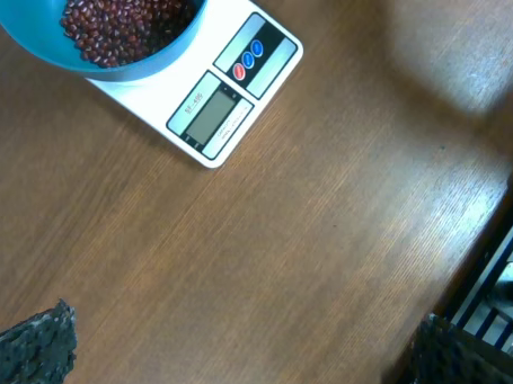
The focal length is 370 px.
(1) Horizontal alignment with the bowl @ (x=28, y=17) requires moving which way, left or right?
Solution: Left.
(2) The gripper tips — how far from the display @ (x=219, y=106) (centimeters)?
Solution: 28.0 centimeters.
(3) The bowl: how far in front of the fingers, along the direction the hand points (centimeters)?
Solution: 25.0 centimeters.
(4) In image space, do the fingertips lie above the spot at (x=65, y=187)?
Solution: No.
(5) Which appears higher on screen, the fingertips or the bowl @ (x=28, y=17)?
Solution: The bowl @ (x=28, y=17).
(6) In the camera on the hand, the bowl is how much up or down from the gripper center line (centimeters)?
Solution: Up by 7.8 centimeters.
